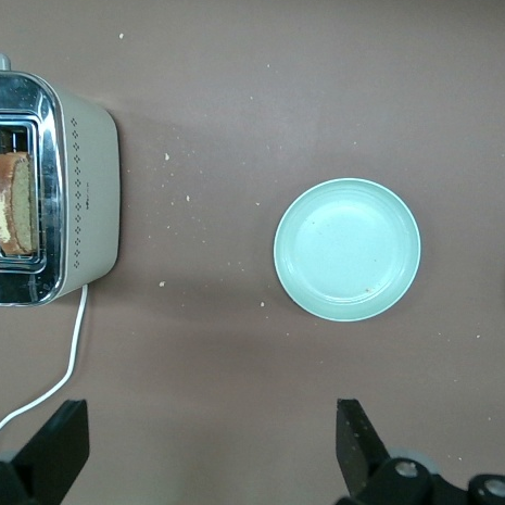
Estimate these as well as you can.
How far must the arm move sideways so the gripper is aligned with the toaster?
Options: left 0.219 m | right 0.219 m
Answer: left 0.219 m
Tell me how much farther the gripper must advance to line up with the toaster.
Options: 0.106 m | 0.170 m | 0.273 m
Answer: 0.273 m
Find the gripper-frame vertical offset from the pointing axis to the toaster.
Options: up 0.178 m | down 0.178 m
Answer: up 0.178 m
